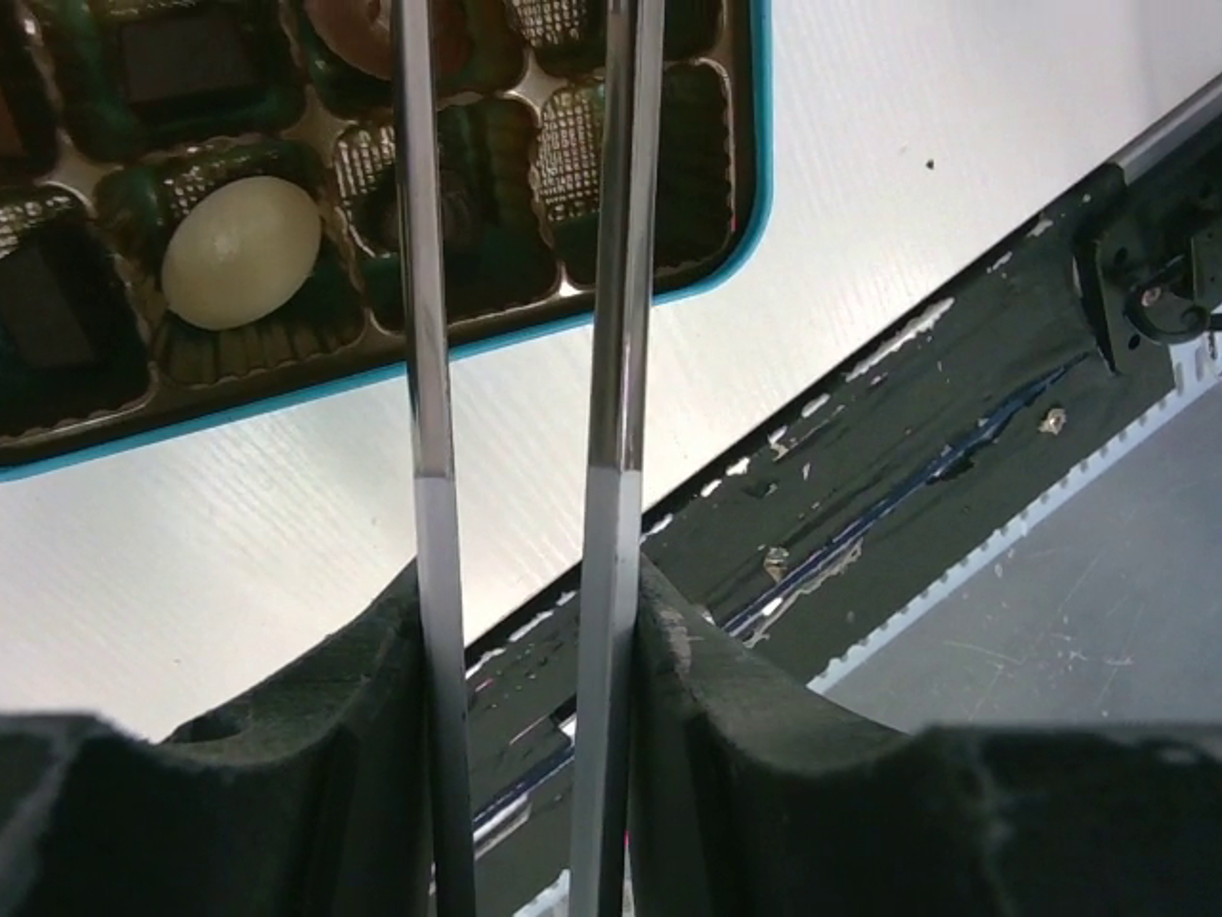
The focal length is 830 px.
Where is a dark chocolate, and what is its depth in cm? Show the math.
Pixel: (182, 56)
Endpoints: (122, 75), (245, 49)
Span in the image = √((245 − 122)² + (75 − 49)²) = 126 px
Real span ≈ 2.3 cm
Depth = focal length × real span / span in the image = 830 × 2.3 / 126 = 15.2 cm
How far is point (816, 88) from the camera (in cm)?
23.9
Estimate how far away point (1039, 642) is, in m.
0.391
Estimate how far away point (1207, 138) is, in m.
0.291
